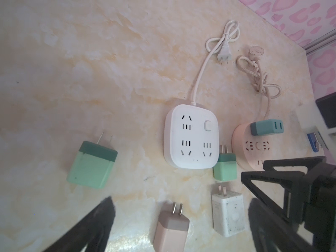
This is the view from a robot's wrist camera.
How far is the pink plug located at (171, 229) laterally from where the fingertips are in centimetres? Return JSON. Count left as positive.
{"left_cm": 1.0}
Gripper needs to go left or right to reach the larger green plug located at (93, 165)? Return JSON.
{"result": "left"}
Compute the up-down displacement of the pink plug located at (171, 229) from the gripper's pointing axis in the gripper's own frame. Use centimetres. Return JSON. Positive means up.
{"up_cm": -11.9}
